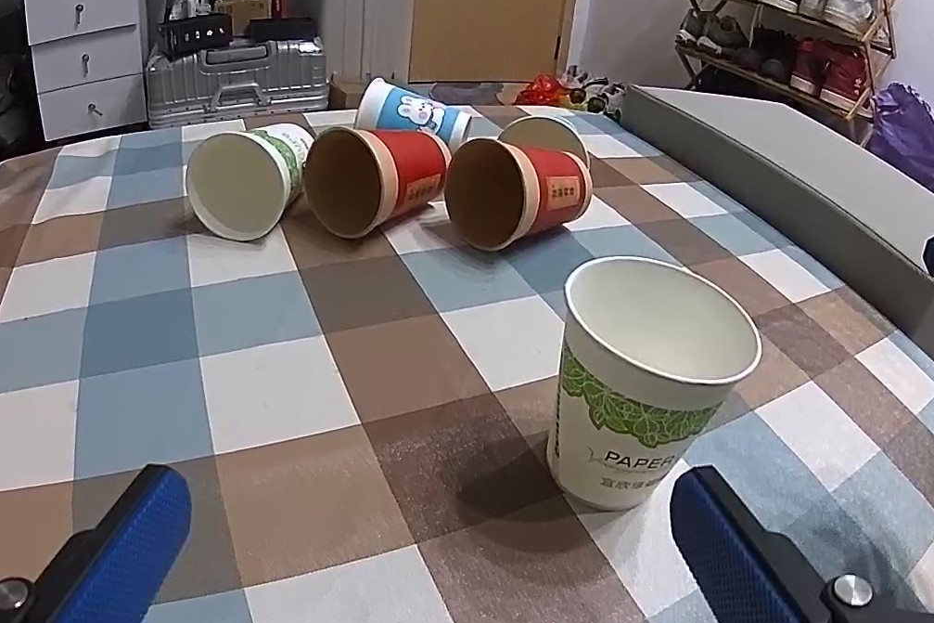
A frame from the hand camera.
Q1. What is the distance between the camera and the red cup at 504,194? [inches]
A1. 14.0 inches

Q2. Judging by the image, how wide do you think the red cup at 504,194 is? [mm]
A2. 60 millimetres

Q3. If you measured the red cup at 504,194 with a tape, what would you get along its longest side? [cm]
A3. 9.4 centimetres

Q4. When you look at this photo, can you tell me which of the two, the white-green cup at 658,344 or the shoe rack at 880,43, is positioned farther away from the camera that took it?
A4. the shoe rack

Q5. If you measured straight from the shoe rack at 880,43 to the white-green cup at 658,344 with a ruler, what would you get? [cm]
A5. 143.3 centimetres

